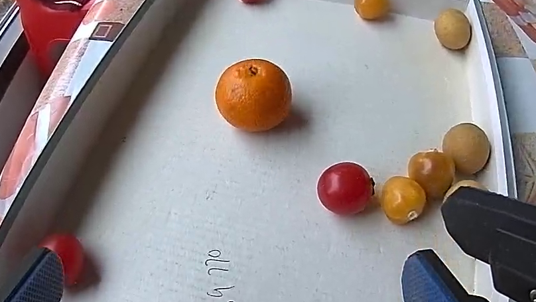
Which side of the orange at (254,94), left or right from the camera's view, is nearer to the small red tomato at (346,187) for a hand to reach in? Right
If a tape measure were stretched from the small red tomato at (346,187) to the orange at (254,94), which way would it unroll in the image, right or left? Left
